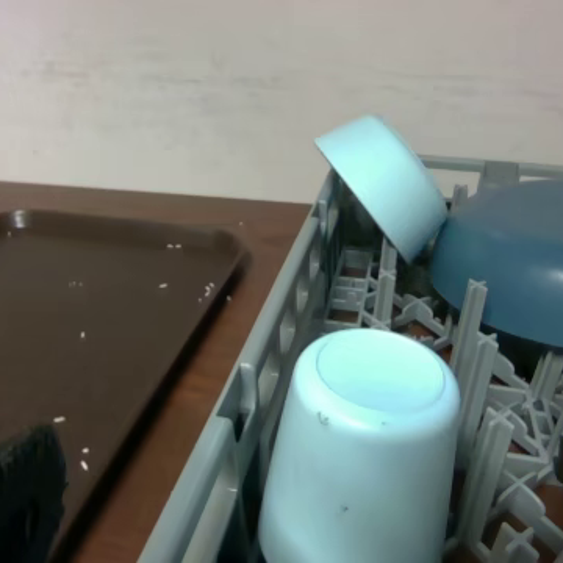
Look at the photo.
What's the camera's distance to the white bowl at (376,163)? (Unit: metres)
0.334
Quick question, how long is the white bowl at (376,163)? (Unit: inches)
3.9
